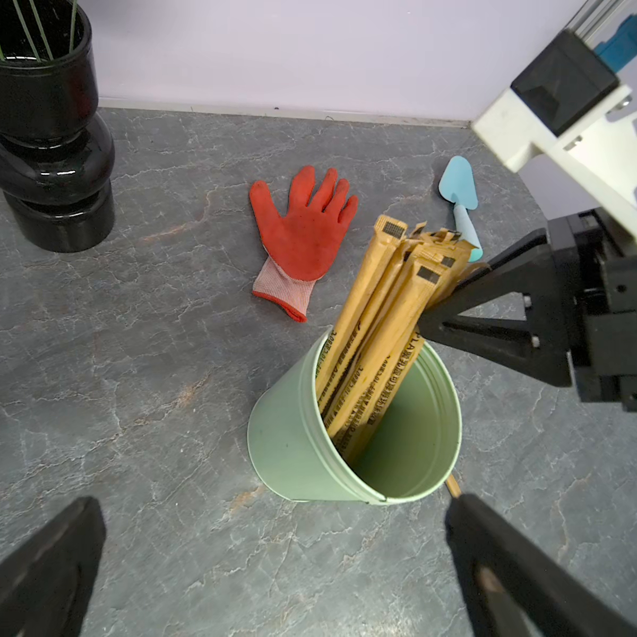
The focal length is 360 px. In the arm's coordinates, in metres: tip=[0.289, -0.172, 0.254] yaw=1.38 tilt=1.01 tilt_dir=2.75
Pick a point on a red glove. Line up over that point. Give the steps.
Red glove: at (301, 237)
Spot straight below the gripper: (182, 523)
Gap right in the picture ≈ 0.109 m
Gap up in the picture ≈ 0.290 m
Picture right, in the arm's axes = (cos(yaw), sin(yaw)) = (cos(1.38), sin(1.38)) = (0.190, 0.982)
Picture up, in the arm's axes = (-sin(yaw), cos(yaw)) = (-0.982, 0.190)
Move = gap right × picture right + gap up × picture up = 0.109 × (0.190, 0.982) + 0.290 × (-0.982, 0.190) = (-0.264, 0.162) m
Goal = tip + move = (0.289, -0.172) + (-0.264, 0.162) = (0.025, -0.010) m
Distance to move = √((-0.264)² + 0.162²) = 0.310 m
Lined up to begin with (within 0.02 m)? 0.310 ≥ 0.02, so no
